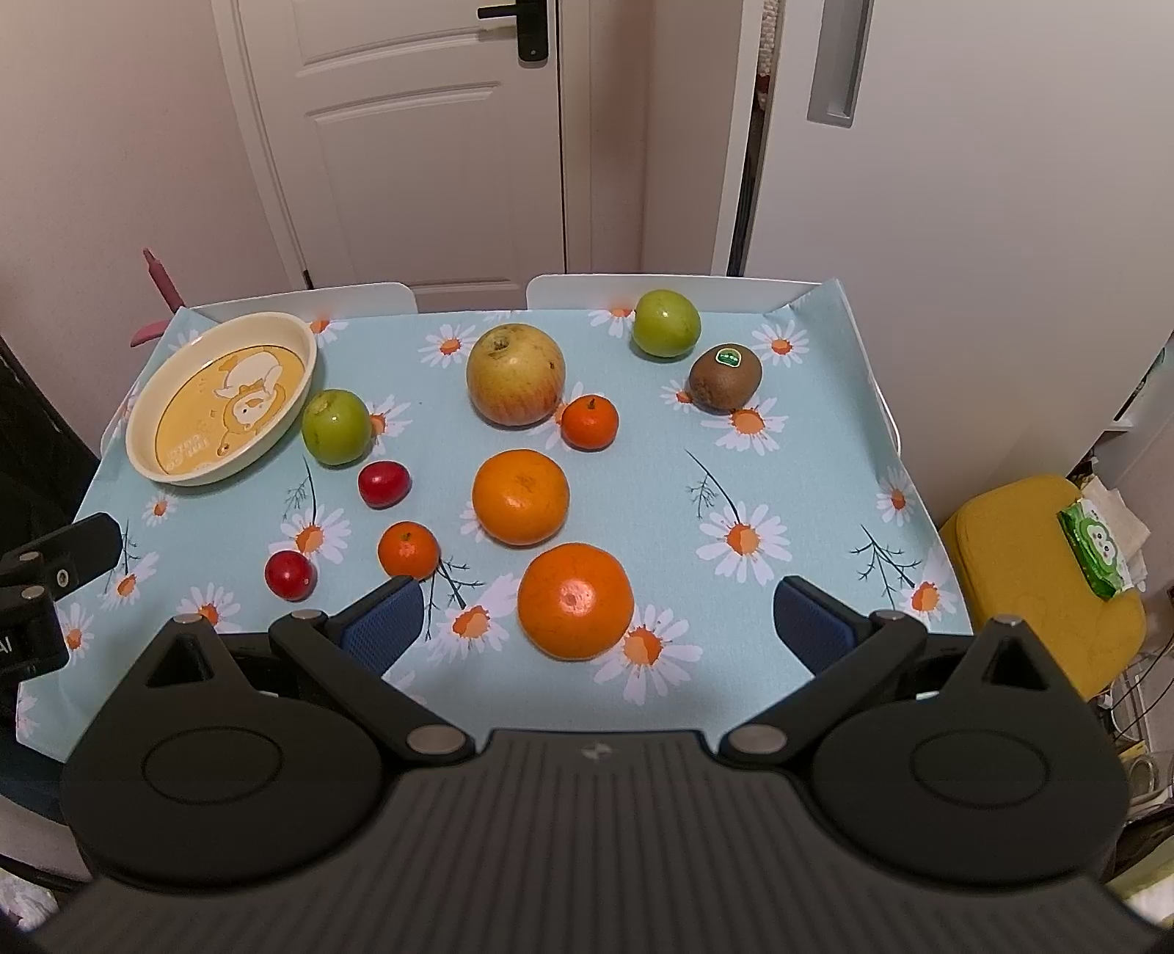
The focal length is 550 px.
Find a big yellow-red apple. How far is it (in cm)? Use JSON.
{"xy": [516, 374], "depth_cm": 36.3}
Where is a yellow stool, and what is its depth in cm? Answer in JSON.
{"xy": [1042, 580], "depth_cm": 64.7}
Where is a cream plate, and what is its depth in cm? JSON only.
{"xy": [308, 352], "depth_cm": 41.1}
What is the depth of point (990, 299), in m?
0.538
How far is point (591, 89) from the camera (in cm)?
102.7
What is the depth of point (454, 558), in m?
0.332
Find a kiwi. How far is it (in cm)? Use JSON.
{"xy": [724, 378], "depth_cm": 38.6}
